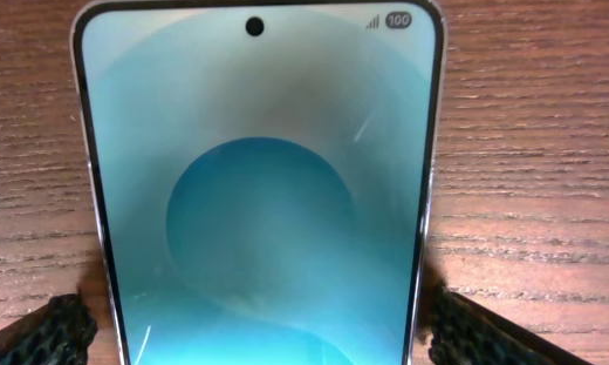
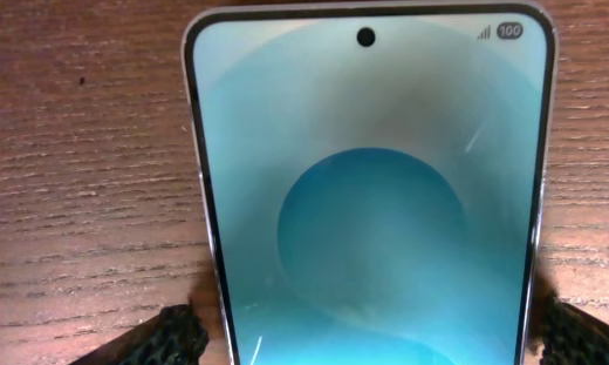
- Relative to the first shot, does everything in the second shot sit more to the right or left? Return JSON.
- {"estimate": "right"}
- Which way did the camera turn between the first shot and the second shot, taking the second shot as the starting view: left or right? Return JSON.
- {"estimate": "right"}
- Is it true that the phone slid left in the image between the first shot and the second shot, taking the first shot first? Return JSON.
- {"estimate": "no"}
